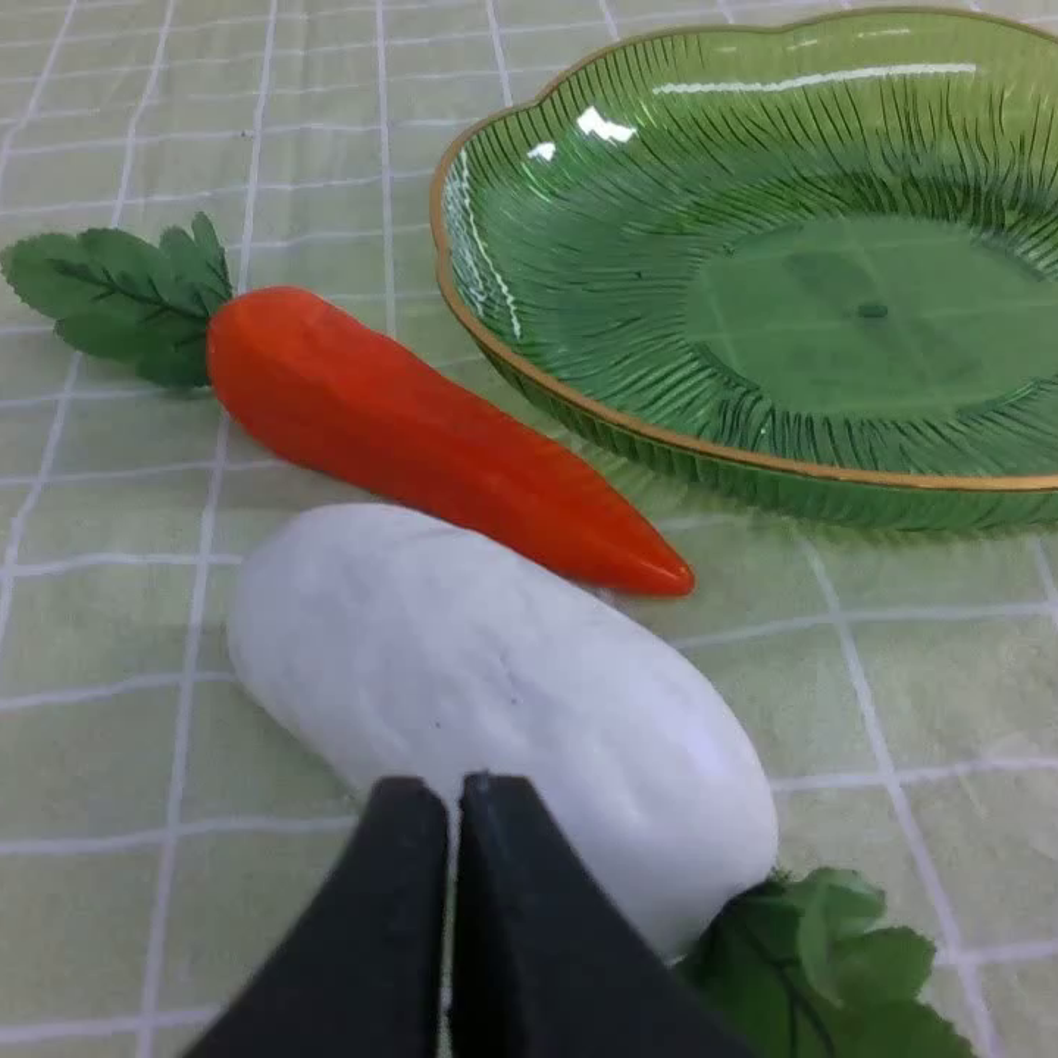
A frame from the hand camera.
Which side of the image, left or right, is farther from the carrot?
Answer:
right
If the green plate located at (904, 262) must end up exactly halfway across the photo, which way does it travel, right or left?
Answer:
left
